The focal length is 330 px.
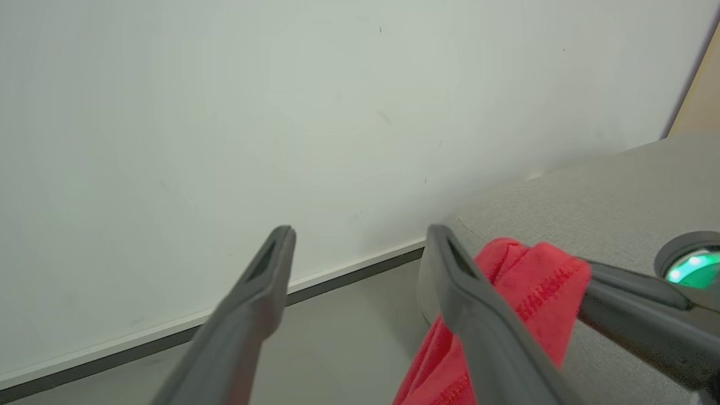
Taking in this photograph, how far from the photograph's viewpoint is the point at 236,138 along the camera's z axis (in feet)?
1.885

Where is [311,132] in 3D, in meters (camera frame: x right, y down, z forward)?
(-0.093, -0.135, 0.638)

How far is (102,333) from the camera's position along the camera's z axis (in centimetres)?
61.5

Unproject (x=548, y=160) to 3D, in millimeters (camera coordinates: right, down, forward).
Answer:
(609, -135, 1074)

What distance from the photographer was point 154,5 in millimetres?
439

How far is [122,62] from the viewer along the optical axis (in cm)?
45.0

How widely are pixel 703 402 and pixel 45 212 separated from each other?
715 mm

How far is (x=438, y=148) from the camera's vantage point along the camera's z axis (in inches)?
32.10

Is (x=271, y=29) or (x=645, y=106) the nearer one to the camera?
(x=271, y=29)

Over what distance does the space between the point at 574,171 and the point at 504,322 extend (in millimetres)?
722

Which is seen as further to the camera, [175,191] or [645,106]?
[645,106]

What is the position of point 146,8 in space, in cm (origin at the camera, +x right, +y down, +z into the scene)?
(-28.9, -26.4, 43.6)

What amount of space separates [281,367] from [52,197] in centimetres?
50.5

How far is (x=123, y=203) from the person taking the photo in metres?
0.534

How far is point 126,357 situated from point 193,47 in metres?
0.627

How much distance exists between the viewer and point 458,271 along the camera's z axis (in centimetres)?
8.5

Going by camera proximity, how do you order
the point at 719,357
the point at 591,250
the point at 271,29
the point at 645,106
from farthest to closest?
the point at 645,106
the point at 271,29
the point at 591,250
the point at 719,357

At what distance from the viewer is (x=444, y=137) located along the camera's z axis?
0.809m

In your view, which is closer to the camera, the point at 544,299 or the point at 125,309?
the point at 544,299

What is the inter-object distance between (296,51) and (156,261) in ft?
1.508

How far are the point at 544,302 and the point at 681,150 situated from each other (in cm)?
87.2

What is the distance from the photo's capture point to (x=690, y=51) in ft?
3.876

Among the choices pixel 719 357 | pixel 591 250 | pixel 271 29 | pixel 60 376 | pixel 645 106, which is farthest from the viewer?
pixel 645 106
